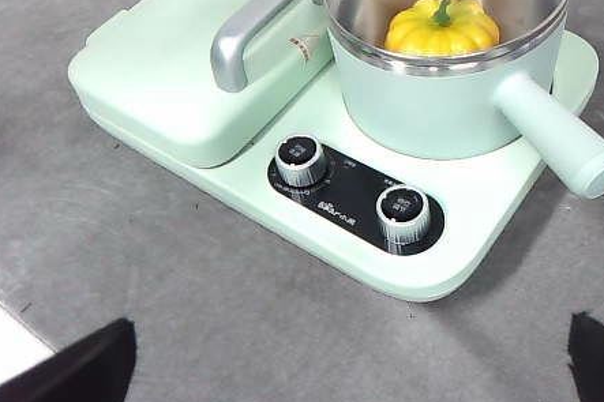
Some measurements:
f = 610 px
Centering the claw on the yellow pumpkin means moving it 6.4 cm to the right and 2.3 cm up.
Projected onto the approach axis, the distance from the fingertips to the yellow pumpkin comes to 33.1 cm.
